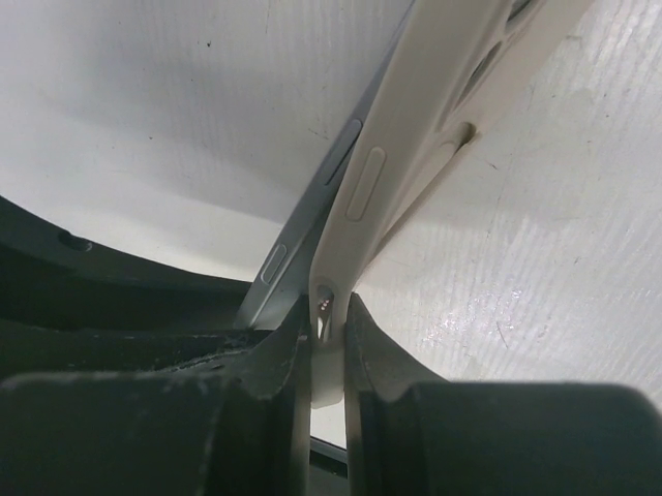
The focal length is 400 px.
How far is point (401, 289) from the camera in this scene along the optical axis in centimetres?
18.8

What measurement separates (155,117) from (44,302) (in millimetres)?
107

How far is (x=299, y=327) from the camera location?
107 millimetres

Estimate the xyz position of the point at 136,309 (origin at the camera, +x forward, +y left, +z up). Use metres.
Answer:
(0.128, 0.063, -0.018)

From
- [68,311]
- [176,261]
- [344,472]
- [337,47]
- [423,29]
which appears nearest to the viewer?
[423,29]

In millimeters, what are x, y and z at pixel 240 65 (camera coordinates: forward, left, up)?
(157, 36, 73)

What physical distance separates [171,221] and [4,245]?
121 mm

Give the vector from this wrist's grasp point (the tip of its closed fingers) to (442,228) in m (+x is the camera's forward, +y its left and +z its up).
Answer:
(0.014, -0.046, 0.028)

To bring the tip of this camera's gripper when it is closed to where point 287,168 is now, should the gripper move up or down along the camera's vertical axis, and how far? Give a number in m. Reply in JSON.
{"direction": "up", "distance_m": 0.054}

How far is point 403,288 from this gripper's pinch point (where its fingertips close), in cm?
5.2

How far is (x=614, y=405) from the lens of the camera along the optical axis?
0.105ft

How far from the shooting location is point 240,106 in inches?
6.55

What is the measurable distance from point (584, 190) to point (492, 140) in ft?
0.116

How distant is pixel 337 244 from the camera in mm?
98

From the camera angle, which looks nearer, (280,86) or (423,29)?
(423,29)

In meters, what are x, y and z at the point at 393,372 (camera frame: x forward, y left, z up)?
(0.077, -0.012, -0.023)

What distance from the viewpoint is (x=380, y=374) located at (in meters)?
0.076

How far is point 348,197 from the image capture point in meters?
0.091

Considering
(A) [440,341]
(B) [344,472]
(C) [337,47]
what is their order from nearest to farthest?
(C) [337,47]
(A) [440,341]
(B) [344,472]

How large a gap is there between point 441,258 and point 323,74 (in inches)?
3.43

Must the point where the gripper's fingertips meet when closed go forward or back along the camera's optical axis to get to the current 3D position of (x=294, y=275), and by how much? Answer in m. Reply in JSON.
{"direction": "back", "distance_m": 0.027}

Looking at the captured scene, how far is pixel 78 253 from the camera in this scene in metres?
0.117

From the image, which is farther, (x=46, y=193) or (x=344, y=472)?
(x=344, y=472)

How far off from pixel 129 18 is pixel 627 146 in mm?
189

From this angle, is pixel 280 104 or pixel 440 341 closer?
pixel 280 104

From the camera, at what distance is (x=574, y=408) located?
0.032m

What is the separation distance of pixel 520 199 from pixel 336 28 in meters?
0.088
